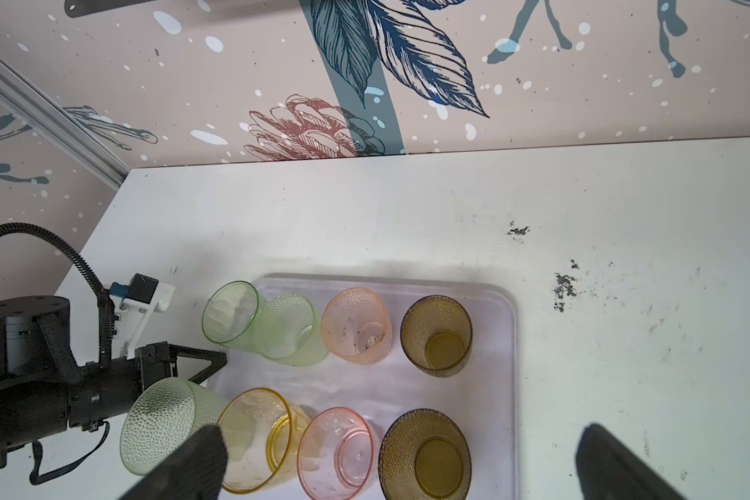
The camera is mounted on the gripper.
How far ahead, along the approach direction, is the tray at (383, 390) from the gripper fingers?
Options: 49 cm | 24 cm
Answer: 24 cm
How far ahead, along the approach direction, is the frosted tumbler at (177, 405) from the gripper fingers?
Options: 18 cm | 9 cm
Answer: 18 cm
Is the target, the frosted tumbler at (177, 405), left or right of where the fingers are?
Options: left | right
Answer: left
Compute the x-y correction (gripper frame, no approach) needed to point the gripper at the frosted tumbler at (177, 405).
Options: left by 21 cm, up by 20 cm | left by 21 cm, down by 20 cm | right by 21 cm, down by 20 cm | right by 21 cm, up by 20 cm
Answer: left by 21 cm, down by 20 cm
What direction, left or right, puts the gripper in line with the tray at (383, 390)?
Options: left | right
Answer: left
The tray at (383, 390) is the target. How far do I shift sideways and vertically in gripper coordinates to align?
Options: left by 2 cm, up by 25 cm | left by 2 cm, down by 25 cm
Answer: left by 2 cm, down by 25 cm
